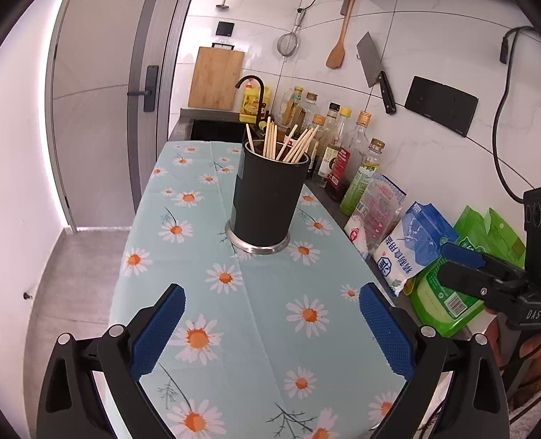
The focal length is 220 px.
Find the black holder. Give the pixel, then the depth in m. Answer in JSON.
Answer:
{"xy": [269, 197], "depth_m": 0.311}

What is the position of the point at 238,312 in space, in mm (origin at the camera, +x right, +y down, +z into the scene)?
(-42, 123, 268)

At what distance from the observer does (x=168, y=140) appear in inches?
28.39

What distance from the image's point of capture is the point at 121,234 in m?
1.405

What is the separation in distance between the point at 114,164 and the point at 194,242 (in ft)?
4.036

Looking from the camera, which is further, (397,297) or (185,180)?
(185,180)

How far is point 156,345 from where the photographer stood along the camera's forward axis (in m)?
0.071

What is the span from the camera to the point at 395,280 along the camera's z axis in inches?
13.46

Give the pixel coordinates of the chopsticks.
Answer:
(285,144)

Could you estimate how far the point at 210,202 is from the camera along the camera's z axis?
17.84 inches

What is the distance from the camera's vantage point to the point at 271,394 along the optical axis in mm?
185

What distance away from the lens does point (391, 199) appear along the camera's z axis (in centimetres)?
35.7

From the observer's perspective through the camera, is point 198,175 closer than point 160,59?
Yes

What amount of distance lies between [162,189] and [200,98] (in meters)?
0.842

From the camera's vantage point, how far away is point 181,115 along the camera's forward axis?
1060 mm

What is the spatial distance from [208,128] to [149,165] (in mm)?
472

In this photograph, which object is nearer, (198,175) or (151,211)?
(151,211)

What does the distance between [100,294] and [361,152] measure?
4.976 feet

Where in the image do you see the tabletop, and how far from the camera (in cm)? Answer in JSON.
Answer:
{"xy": [257, 327], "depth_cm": 25.5}

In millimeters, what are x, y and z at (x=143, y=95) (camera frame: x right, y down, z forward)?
(-710, -698, 918)
